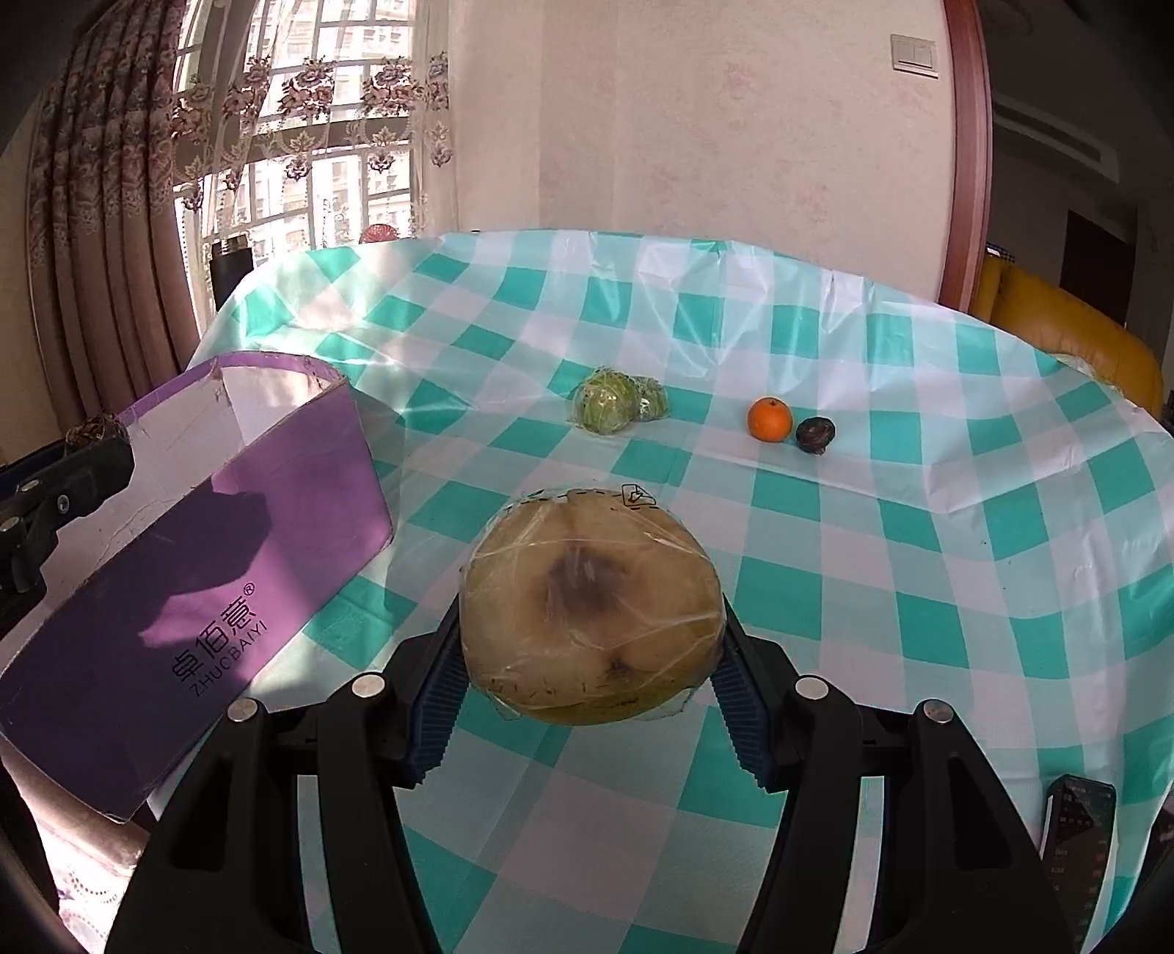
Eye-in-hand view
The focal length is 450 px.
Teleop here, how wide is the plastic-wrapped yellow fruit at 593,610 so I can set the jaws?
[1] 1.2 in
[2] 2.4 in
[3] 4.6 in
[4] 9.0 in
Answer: [2] 2.4 in
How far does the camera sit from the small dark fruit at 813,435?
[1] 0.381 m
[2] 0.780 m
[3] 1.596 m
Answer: [1] 0.381 m
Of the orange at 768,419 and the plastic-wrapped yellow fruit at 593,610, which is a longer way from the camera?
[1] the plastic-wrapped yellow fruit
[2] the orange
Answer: [2] the orange
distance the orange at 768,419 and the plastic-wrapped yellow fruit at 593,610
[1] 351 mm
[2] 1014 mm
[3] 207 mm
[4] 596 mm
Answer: [1] 351 mm
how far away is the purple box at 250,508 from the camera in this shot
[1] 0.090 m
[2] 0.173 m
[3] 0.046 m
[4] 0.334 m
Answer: [2] 0.173 m
